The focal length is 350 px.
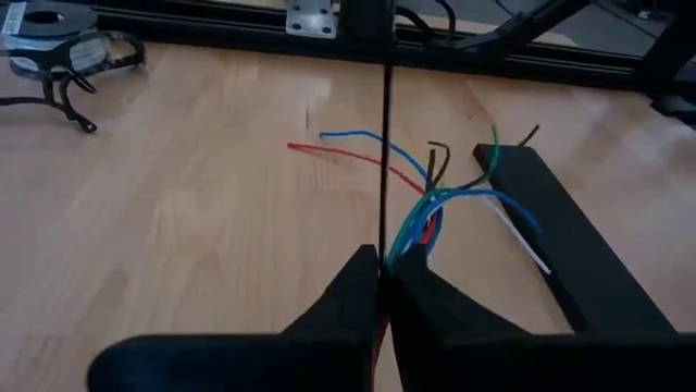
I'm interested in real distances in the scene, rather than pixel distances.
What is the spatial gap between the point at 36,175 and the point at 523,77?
453 mm

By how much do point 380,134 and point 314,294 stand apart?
0.152m

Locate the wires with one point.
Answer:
(419, 222)

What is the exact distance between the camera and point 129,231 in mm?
186

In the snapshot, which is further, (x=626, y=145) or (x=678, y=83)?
(x=678, y=83)

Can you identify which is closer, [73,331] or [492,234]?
[73,331]

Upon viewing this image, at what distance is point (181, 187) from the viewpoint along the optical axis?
0.695ft

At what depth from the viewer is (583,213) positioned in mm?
241

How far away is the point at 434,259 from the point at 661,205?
0.699 feet

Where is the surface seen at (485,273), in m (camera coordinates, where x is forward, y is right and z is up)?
(0.202, 0.077, -0.043)

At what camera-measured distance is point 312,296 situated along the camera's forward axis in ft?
0.575

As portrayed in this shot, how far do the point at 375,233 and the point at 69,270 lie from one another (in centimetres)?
15.6

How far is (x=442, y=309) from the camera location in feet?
0.217

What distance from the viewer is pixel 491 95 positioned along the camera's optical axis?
36.7 cm

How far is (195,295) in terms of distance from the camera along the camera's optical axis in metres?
0.166

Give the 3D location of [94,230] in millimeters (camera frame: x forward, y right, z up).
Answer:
(182, -134, -16)

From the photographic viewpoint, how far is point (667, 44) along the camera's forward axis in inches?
16.06

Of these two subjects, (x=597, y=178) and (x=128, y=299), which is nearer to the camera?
(x=128, y=299)
